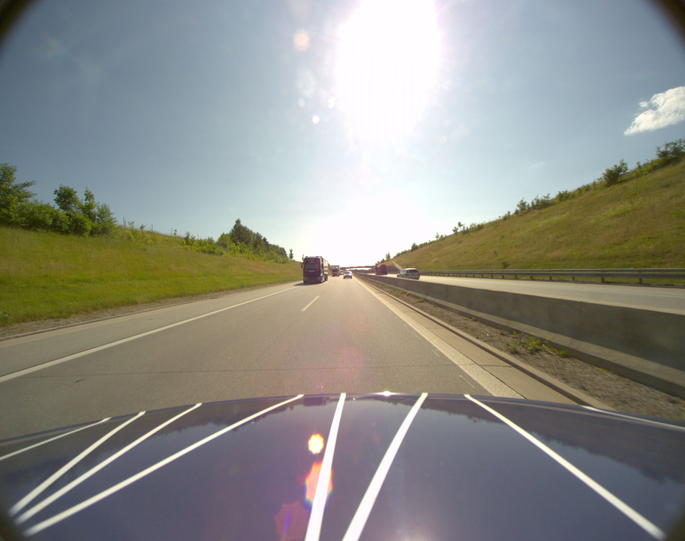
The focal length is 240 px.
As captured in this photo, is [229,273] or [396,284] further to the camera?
[229,273]

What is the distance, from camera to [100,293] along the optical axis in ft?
40.1

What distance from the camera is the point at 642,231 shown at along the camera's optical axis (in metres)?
19.9

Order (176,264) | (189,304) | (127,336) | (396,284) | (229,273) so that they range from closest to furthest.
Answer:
(127,336) → (189,304) → (396,284) → (176,264) → (229,273)

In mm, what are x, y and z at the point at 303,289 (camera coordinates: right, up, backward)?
(-3938, -1555, -23305)

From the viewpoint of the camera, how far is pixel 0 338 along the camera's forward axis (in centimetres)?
710

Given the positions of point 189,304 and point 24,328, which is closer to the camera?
point 24,328

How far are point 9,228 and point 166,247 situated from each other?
13.7m

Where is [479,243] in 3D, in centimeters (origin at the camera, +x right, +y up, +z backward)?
(2913, 638, -5152)

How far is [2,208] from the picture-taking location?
1632cm

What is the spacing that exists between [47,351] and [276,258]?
68107 millimetres

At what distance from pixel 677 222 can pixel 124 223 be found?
54062 millimetres

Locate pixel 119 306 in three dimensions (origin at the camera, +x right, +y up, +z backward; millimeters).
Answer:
(-10975, -1631, -11737)

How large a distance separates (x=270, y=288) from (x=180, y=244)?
57.9ft

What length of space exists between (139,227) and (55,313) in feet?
76.9

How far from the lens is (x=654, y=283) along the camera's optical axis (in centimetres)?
1353

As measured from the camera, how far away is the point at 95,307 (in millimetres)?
10775

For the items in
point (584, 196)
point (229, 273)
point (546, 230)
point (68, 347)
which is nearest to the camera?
point (68, 347)

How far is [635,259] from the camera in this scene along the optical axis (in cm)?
1710

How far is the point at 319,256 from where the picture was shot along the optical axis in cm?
3322

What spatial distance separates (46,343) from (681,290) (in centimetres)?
2532

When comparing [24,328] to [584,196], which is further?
[584,196]

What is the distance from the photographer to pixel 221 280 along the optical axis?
24644 millimetres
